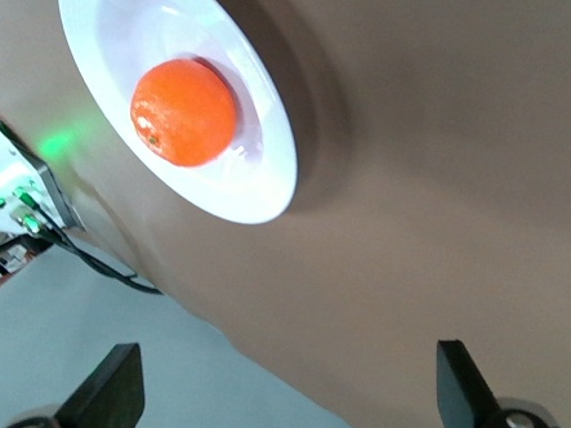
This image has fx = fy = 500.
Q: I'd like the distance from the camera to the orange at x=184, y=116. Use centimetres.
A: It's 32.2 centimeters away.
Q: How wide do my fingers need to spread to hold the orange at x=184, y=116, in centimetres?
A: roughly 7.1 centimeters
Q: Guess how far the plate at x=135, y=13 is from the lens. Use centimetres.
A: Roughly 34.4 centimeters from the viewpoint.
